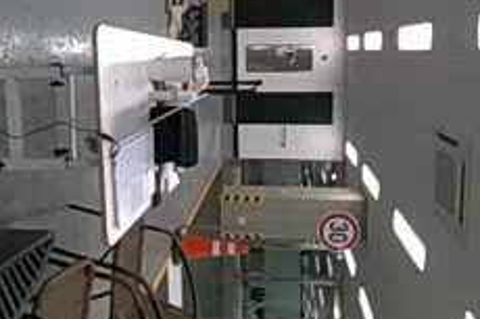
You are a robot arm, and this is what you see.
If I push the round red-rimmed sign at pixel (339,226) from its right side, will it move toward the centre or away from the centre of the photo?
Answer:
toward the centre
Would the left-right distance between the orange cone at pixel (199,247) and the round red-rimmed sign at pixel (339,226) start shrinking if the orange cone at pixel (199,247) rolled toward the left of the picture?
Answer:
no
